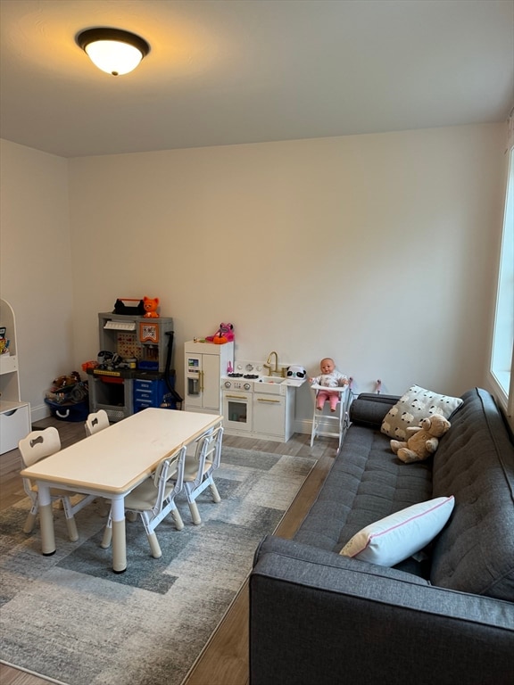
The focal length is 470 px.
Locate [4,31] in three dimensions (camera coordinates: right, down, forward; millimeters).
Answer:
(-1306, -1605, 2418)

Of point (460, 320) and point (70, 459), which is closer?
point (70, 459)

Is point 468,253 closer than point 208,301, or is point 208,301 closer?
point 468,253

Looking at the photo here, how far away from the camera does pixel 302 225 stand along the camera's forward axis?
4426mm

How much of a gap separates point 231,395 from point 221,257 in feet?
4.59

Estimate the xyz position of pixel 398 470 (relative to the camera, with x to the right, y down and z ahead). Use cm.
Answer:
(85, 77, 280)

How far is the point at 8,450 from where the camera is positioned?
4090 mm

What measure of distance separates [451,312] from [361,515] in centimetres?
242

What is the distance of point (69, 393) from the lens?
5.08 meters

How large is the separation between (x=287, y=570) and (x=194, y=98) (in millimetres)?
3094

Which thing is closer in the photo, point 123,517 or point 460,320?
point 123,517

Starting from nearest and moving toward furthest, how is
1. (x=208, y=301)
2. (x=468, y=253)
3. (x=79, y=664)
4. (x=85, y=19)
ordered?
1. (x=79, y=664)
2. (x=85, y=19)
3. (x=468, y=253)
4. (x=208, y=301)

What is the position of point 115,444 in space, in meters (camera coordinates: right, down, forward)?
(-0.85, 0.61, 2.80)

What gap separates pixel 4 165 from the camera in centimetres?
441

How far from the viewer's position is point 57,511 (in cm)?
309

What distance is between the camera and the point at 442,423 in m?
2.89

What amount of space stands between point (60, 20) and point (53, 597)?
2.82 metres

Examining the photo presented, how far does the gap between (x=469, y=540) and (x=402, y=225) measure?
3.13 meters

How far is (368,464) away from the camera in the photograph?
2.89 metres

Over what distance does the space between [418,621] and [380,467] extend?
160 centimetres

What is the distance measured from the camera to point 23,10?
222 centimetres

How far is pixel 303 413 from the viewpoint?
466 centimetres

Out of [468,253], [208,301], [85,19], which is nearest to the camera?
[85,19]
